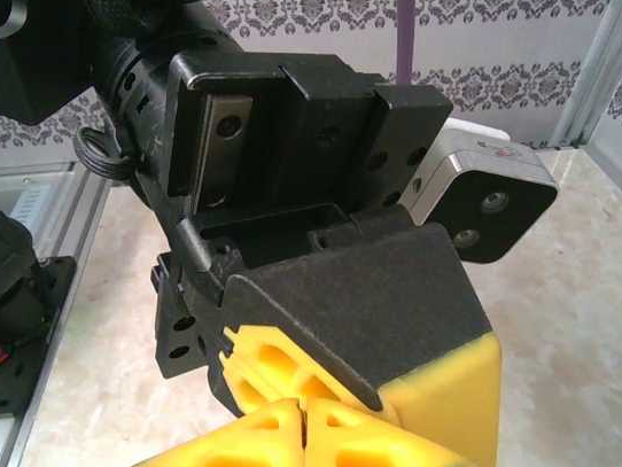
please estimate depth for the point at (100, 275)
Roughly 0.522 m

Checking: how far is the point at (70, 371) from the point at (611, 54)?
Roughly 0.798 m

What's the depth of the point at (611, 54) in this frame?
Roughly 0.654 m

What is the distance between the camera and the point at (70, 371)?
Roughly 0.430 m

dist the point at (100, 275) to the point at (326, 249)?
Roughly 0.494 m

Can you estimate how far the point at (426, 103) is from the point at (317, 205)?
Roughly 0.037 m

is the point at (494, 211) behind the point at (317, 205) depth-wise
Answer yes or no.
Yes

Give me the range from the camera to the point at (426, 103).
Roughly 0.111 m

